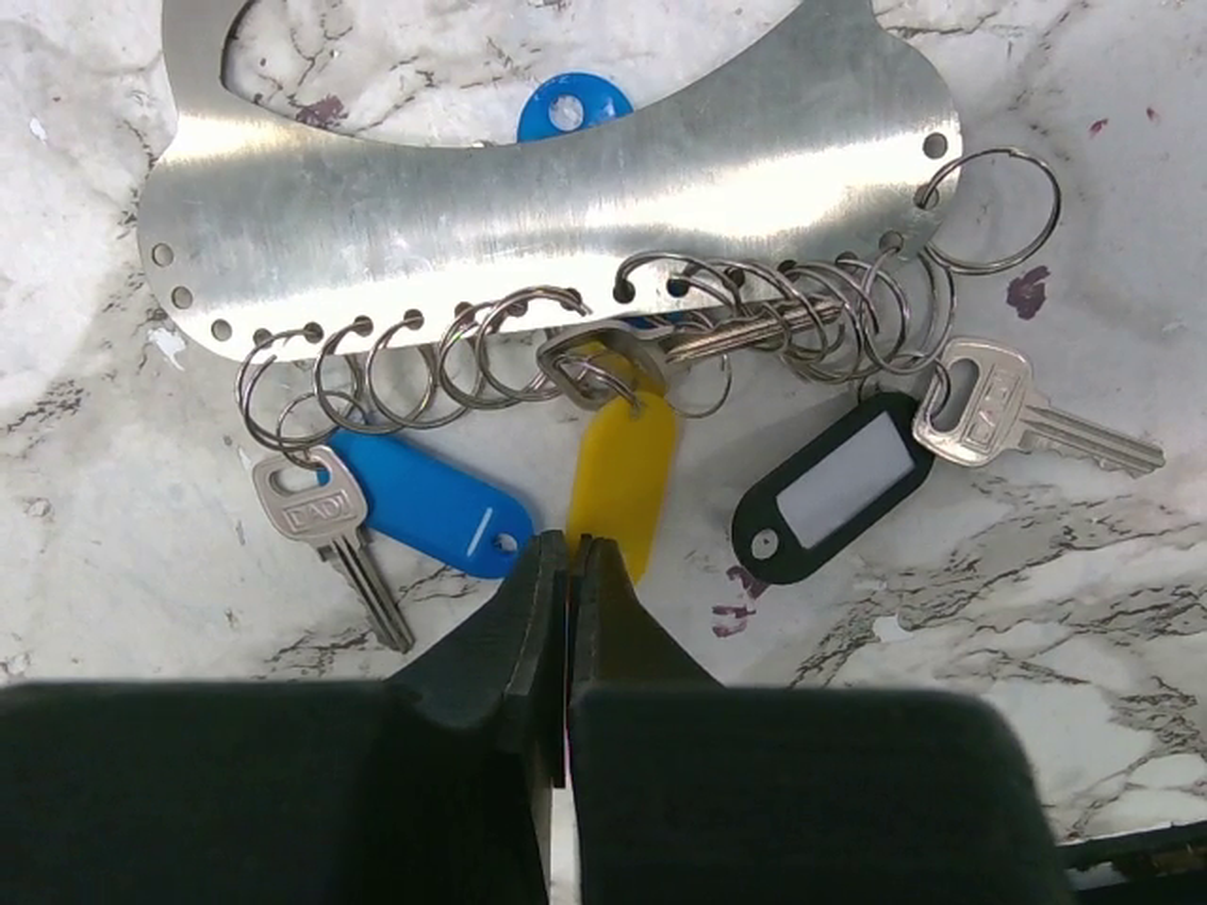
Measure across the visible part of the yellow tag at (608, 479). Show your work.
True size ≈ 1.9 cm
Endpoints: (577, 472), (665, 493)
Apparent size = √((665 − 577)² + (493 − 472)²) = 90 px
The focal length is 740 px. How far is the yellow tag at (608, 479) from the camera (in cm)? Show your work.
Depth = focal length × true size / apparent size = 740 × 1.9 / 90 = 15.6 cm
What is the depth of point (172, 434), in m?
0.157
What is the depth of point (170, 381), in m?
0.154
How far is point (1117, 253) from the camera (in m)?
0.138
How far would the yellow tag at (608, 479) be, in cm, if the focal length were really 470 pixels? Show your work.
Depth = focal length × true size / apparent size = 470 × 1.9 / 90 = 9.9 cm
